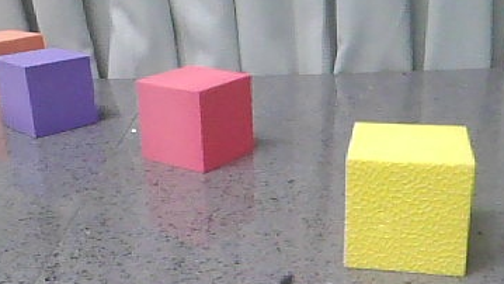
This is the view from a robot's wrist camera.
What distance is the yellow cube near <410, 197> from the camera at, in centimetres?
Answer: Approx. 33.2cm.
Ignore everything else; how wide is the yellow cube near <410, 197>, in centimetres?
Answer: Approx. 5.9cm.
